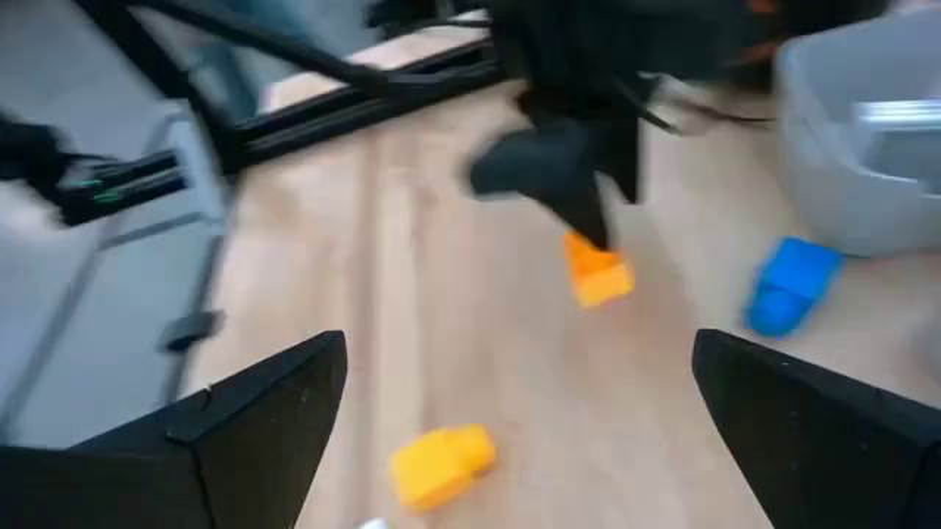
If a caption for this image read 'the blue block at (x=799, y=272) is on the left, the yellow block at (x=603, y=274) is on the right', would the caption contain an error? Return JSON. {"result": "yes"}
Counting pixel columns from the left edge, does the yellow block at (x=603, y=274) sit in a higher-numbered column than the blue block at (x=799, y=272)? Return JSON. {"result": "no"}
